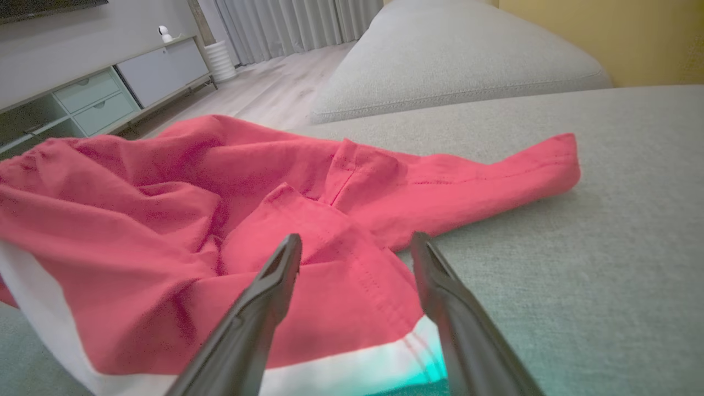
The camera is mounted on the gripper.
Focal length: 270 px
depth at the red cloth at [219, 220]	18.1 centimetres
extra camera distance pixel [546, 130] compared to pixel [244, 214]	3.6 centimetres
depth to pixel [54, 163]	14.6 centimetres
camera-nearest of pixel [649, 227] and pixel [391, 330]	pixel [391, 330]
